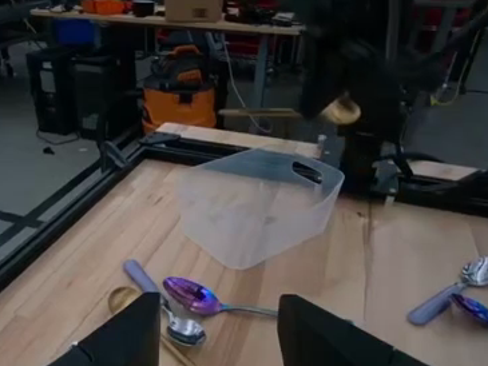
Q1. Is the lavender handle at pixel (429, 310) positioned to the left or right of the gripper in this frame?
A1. right

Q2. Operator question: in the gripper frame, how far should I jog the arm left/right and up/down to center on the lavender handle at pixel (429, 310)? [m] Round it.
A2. right by 0.25; down by 0.17

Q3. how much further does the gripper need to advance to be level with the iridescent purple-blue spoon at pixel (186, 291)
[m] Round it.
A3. 0.31

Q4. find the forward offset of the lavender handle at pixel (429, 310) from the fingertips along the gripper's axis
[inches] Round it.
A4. 12

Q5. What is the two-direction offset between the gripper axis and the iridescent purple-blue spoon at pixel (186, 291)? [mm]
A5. left by 12; down by 147

